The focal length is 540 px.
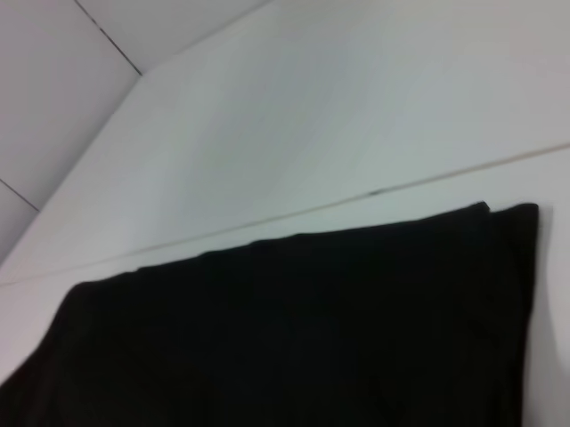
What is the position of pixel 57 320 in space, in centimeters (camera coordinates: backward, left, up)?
(-60.3, 25.8, -11.7)

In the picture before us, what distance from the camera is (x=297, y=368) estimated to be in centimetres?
36.4

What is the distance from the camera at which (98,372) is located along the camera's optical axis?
1.608 ft

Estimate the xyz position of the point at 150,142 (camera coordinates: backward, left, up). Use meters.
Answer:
(-0.868, 0.225, 0.116)

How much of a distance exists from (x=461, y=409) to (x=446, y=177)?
0.187 metres

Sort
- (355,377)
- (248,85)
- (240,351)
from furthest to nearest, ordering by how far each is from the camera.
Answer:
(248,85), (240,351), (355,377)

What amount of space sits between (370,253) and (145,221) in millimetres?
366

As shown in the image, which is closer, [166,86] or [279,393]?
[279,393]

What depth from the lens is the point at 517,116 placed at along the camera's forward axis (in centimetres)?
41.4

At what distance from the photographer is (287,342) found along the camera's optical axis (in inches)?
15.20

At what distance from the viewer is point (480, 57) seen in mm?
496

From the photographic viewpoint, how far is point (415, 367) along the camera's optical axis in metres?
0.315

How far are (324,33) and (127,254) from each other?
400 mm

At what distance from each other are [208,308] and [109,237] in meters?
0.300

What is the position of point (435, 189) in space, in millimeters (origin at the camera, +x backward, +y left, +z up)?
(-411, -110, 19)

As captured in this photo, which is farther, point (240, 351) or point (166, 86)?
point (166, 86)

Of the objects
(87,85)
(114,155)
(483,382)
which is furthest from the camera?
(87,85)

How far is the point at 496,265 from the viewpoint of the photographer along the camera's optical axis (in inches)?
12.93

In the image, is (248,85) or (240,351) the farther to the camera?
(248,85)

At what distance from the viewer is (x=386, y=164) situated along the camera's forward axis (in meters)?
0.467

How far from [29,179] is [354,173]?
0.744 meters

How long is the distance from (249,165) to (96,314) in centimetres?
22.8

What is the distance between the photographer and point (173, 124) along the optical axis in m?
0.861
